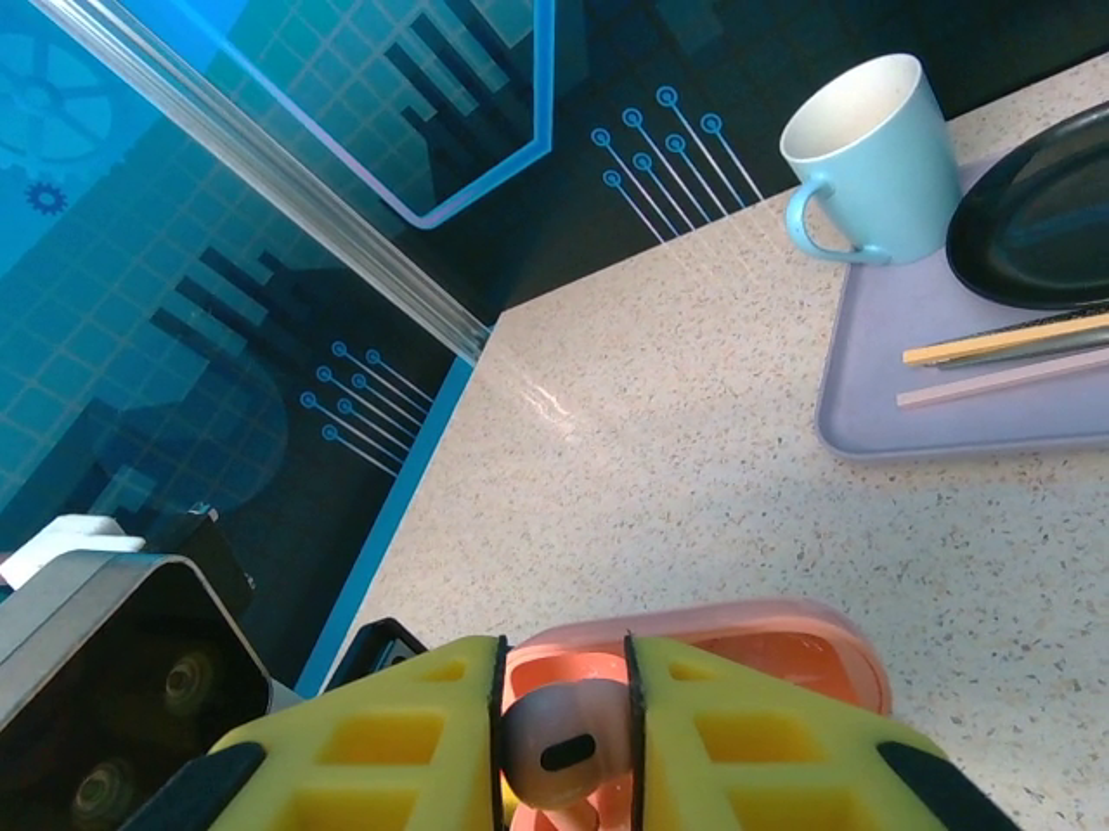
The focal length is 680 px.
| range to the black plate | 37 cm |
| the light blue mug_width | 10 cm |
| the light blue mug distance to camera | 37 cm |
